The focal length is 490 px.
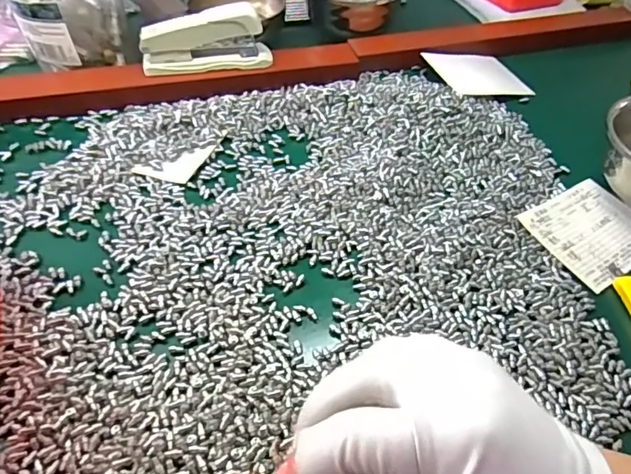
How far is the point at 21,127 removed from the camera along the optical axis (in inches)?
20.03

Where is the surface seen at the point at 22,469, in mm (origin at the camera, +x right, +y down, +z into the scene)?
(-159, 129, 282)

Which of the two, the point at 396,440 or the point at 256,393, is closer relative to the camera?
the point at 396,440

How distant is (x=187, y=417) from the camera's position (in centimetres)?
29.0

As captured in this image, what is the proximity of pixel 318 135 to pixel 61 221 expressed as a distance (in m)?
0.23

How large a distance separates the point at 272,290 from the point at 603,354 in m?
0.24

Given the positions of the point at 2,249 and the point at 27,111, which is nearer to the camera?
the point at 2,249

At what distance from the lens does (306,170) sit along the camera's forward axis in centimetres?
44.9

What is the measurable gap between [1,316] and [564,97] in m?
0.74

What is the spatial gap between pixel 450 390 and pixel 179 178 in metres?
0.34

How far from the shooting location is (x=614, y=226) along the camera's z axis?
1.292ft

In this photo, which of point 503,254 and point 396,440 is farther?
point 503,254

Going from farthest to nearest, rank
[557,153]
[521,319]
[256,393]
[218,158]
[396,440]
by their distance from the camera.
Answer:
[557,153] > [218,158] > [521,319] > [256,393] > [396,440]

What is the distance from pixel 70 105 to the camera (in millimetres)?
520

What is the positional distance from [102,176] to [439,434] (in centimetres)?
38.1

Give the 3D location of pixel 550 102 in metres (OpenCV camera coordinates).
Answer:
(0.364, -0.207, 0.727)

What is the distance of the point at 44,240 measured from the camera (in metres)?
0.41

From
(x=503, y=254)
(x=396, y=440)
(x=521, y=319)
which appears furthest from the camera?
(x=503, y=254)

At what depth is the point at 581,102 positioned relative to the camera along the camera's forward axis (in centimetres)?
69.7

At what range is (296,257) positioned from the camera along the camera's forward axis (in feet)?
1.25

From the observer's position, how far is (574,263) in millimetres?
367

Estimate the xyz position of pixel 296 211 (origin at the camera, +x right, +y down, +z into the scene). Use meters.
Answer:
(-0.014, -0.020, 0.413)

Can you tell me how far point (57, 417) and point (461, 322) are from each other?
0.851ft
